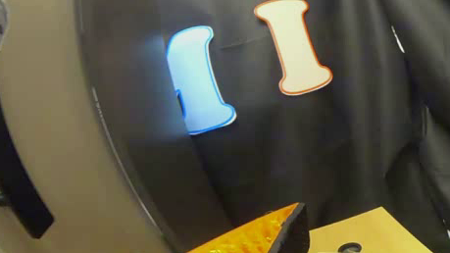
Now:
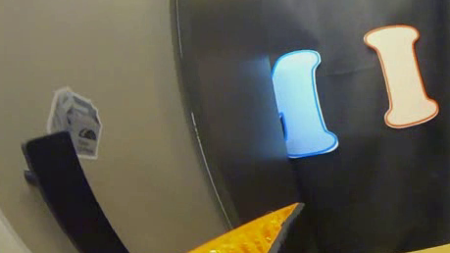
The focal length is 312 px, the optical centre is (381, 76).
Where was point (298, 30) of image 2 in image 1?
[191, 8]
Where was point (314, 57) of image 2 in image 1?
[207, 32]
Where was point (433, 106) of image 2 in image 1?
[327, 72]
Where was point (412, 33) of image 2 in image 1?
[301, 5]
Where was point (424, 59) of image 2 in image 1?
[314, 28]
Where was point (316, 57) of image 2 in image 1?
[209, 32]
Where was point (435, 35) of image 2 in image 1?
[325, 7]
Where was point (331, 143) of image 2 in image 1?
[229, 116]
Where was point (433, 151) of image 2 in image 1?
[332, 117]
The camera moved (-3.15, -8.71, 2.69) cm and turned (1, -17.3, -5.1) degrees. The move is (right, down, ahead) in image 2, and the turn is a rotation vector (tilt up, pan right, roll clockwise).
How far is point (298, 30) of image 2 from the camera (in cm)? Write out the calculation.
Match in image 1: (191, 8)
Lens distortion: too large to triangulate
Depth by eye: about 78.5 cm
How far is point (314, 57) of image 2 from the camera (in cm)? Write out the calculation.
Match in image 1: (207, 32)
Lens distortion: too large to triangulate
Depth by eye: about 76.3 cm
